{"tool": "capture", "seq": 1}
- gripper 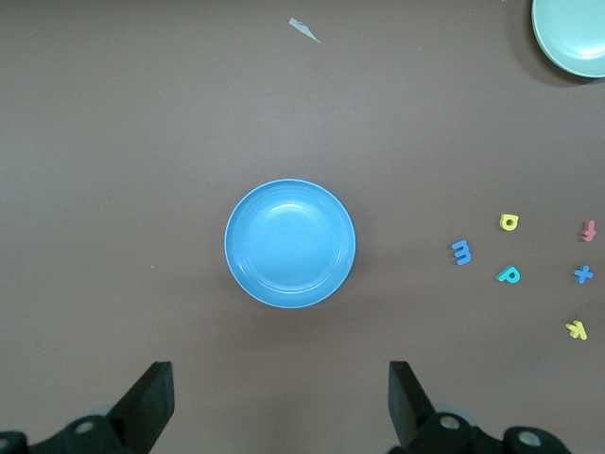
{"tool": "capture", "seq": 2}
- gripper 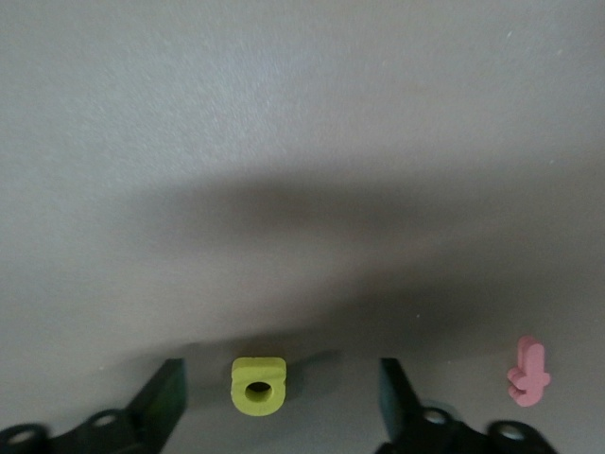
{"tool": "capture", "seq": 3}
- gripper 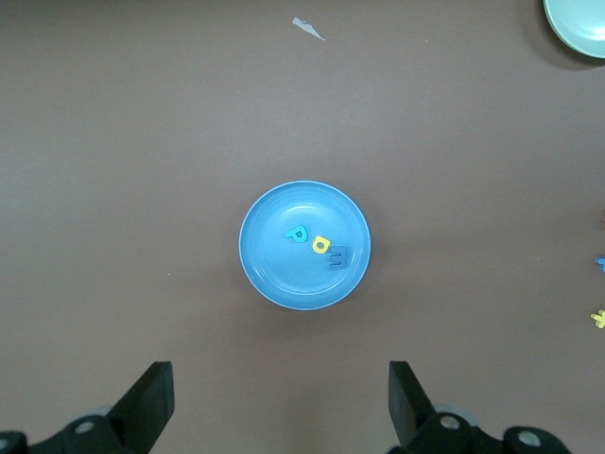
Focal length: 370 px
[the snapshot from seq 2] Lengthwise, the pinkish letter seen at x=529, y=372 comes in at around 0.032 metres.
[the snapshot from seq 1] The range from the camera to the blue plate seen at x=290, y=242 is 0.570 metres.
